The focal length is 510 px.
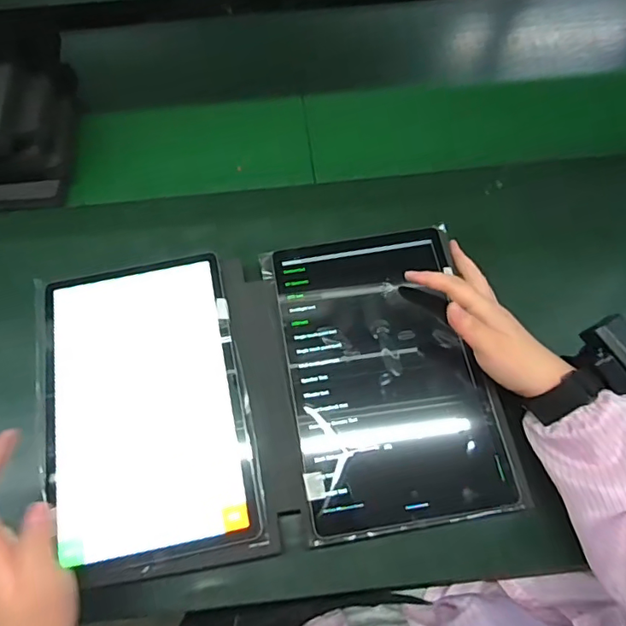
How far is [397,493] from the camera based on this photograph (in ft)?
1.383

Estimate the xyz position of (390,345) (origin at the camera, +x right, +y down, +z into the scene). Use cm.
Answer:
(6.9, 2.9, 46.4)

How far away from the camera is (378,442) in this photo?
434 millimetres

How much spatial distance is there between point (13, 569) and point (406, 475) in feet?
0.934

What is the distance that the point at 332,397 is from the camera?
1.466 feet

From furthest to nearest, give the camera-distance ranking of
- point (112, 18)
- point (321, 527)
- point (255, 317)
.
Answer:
point (112, 18), point (255, 317), point (321, 527)

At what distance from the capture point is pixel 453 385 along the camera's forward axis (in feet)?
1.486

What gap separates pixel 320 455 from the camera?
0.430 metres

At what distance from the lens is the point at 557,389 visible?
423 millimetres

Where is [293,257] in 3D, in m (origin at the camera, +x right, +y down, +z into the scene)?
(-0.020, -0.055, 0.494)

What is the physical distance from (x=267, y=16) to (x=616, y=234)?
21.01 inches

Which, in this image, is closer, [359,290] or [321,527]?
[321,527]

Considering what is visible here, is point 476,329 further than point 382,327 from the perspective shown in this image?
No

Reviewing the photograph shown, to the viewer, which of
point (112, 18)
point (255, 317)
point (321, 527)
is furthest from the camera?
point (112, 18)

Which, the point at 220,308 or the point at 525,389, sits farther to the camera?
the point at 220,308

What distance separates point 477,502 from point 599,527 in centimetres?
8.8

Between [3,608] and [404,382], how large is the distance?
326mm

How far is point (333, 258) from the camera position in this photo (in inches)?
19.59

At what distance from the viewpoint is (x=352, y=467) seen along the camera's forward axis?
427 mm

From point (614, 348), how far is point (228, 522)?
13.25 inches

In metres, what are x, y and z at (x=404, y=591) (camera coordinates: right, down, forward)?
(0.082, 0.253, 0.483)

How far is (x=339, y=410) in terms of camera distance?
17.43 inches

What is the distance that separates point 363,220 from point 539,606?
408mm
